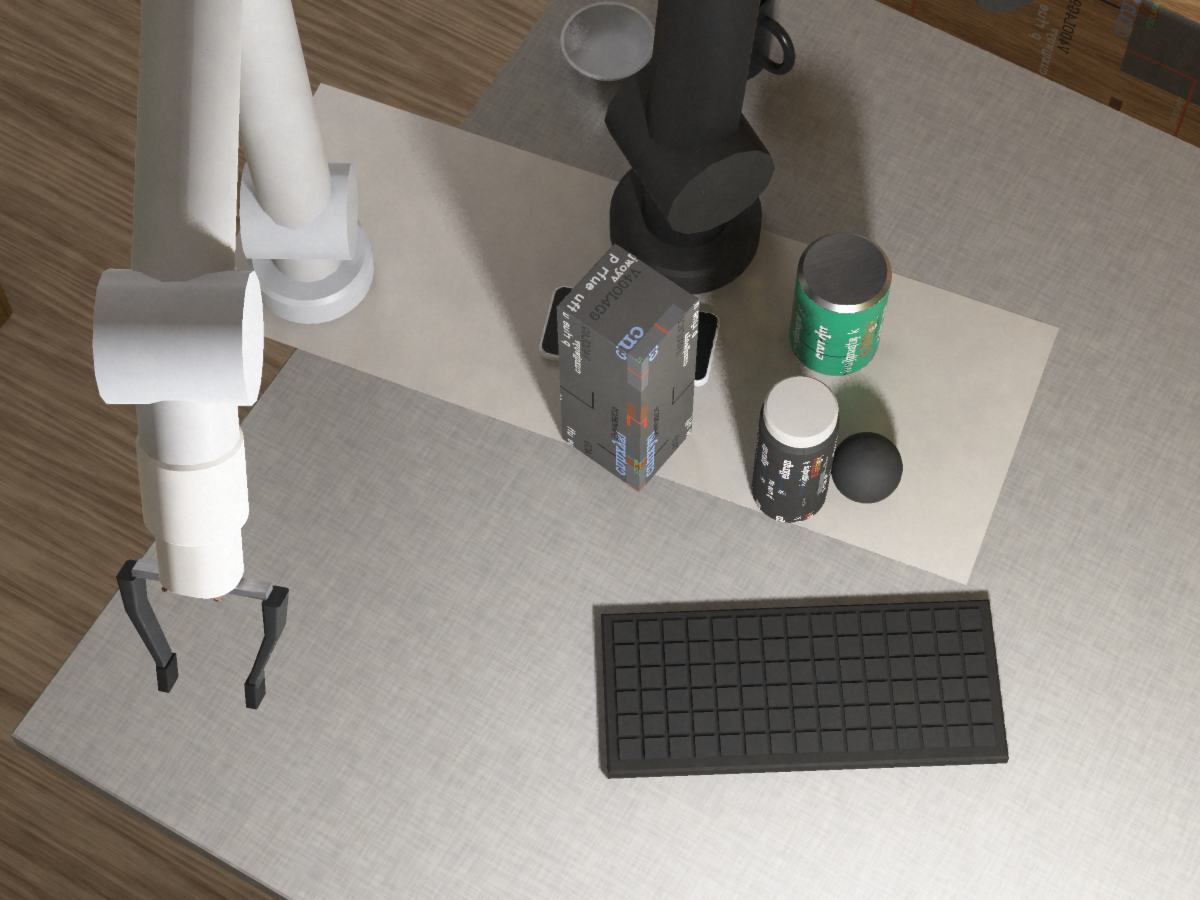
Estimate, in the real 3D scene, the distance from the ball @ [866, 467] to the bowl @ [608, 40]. 0.49 metres.
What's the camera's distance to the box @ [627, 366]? 1.73 metres.
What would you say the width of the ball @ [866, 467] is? 0.05 metres.
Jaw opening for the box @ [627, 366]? 0.10 metres.
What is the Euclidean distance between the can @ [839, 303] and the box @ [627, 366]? 0.21 metres.
